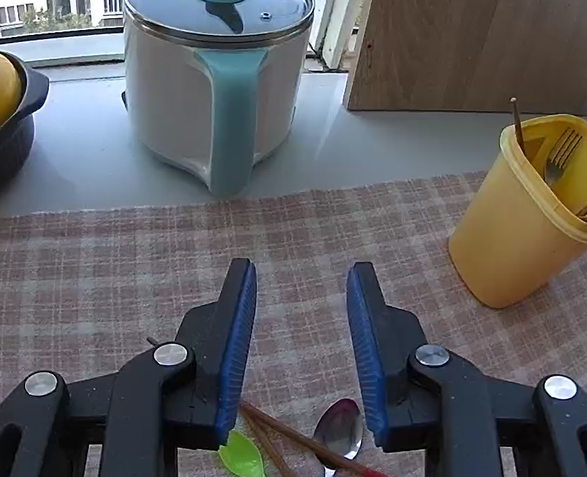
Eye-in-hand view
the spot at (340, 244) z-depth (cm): 38
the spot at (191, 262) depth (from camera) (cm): 34
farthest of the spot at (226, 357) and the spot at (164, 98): spot at (164, 98)
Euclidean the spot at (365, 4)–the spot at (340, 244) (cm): 25
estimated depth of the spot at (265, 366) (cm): 31
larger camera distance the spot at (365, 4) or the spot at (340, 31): spot at (340, 31)
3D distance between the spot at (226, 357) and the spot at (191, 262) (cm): 26
